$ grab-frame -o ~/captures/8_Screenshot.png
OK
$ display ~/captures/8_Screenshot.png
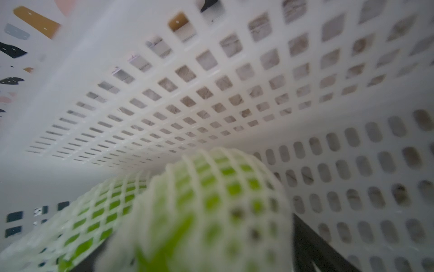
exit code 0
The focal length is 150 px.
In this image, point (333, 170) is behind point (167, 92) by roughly 2.1 centimeters.
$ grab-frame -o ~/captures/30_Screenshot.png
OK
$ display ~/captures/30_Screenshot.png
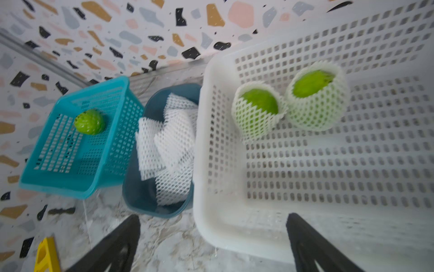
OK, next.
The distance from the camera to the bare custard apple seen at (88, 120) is 45.7 centimeters.
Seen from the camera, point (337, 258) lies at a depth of 6.1 centimeters.
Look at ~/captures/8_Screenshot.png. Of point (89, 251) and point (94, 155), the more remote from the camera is point (94, 155).
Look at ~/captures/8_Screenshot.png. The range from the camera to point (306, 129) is 10.0 centimeters.
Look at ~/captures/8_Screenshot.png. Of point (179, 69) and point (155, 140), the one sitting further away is point (155, 140).
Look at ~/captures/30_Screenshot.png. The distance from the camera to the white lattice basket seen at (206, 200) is 19.0 centimeters.
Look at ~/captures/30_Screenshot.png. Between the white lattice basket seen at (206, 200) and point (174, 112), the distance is 20.6 centimeters.
